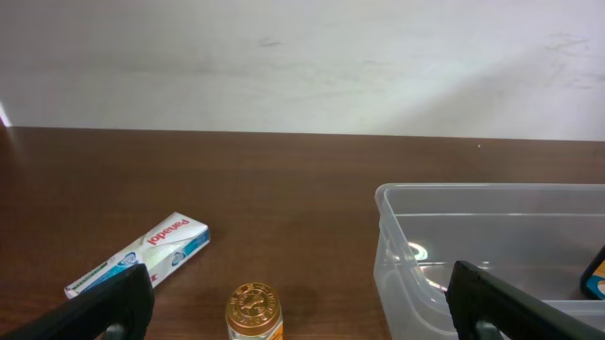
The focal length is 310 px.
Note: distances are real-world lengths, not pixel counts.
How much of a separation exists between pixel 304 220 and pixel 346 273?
0.096 m

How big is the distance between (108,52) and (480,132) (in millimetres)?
762

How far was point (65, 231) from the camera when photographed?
35.6 cm

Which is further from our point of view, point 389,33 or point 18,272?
point 389,33

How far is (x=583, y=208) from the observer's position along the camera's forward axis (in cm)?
30.1

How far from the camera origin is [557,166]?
55.9cm

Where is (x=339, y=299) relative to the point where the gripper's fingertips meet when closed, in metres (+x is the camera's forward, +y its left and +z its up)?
(0.195, -0.035, -0.089)

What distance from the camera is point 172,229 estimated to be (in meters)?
0.321

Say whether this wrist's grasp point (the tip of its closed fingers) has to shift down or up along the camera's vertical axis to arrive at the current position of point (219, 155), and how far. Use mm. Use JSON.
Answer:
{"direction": "up", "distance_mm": 61}

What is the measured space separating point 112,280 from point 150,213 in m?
0.347

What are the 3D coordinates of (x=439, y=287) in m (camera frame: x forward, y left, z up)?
(0.306, -0.135, -0.117)

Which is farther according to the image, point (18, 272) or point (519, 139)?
point (519, 139)

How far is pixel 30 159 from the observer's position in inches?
19.81

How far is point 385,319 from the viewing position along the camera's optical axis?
0.274 meters

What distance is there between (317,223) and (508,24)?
0.519 meters

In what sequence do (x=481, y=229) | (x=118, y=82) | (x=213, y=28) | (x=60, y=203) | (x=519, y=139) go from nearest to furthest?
1. (x=481, y=229)
2. (x=60, y=203)
3. (x=213, y=28)
4. (x=118, y=82)
5. (x=519, y=139)

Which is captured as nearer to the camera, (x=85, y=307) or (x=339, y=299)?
(x=85, y=307)

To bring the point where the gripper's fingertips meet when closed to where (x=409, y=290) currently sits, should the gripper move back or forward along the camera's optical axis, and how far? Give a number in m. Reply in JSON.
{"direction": "forward", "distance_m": 0.116}

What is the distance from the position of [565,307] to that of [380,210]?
132mm

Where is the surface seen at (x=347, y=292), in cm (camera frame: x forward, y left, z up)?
(29.8, -4.2, -11.8)

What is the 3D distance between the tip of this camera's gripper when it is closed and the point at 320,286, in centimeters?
22.5

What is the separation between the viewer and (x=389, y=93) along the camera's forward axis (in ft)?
2.011

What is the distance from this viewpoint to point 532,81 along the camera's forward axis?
609mm

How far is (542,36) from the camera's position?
569 millimetres

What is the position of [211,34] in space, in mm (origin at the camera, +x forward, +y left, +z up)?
(553, 169, 247)

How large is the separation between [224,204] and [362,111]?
354 millimetres

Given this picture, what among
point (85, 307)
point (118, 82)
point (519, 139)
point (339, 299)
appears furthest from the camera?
point (519, 139)
